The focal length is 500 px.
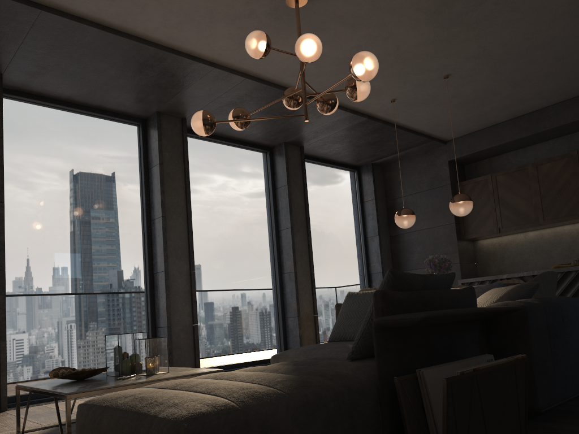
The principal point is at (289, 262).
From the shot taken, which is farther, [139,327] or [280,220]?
[280,220]

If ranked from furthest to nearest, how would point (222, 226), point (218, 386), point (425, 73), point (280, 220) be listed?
point (280, 220) → point (222, 226) → point (425, 73) → point (218, 386)

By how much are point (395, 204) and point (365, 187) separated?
0.56m

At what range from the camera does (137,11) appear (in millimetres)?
3881

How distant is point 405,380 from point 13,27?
3.98 m

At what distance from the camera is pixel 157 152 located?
5.56 meters

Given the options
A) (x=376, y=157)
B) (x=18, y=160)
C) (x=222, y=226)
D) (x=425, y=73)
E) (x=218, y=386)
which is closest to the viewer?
(x=218, y=386)

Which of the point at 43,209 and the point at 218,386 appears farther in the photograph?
the point at 43,209

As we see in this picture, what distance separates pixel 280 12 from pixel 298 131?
2535 millimetres

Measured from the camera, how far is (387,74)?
17.2 feet

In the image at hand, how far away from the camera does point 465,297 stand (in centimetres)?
246

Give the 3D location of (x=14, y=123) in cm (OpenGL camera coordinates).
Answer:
(-267, 135, -485)

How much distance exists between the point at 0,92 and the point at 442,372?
456 cm

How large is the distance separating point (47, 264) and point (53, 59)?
6.22 feet

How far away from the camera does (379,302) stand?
82.6 inches

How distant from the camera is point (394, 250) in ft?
26.9

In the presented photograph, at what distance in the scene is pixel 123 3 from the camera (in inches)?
149

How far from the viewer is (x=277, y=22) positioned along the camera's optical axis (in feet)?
13.7

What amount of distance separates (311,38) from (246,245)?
354 centimetres

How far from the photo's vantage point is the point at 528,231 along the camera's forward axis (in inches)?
279

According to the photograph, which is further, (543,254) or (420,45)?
(543,254)

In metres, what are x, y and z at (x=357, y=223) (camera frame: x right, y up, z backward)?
(1.11, 0.64, -8.18)

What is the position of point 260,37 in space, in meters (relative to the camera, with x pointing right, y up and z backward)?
(-0.20, 1.58, -3.50)
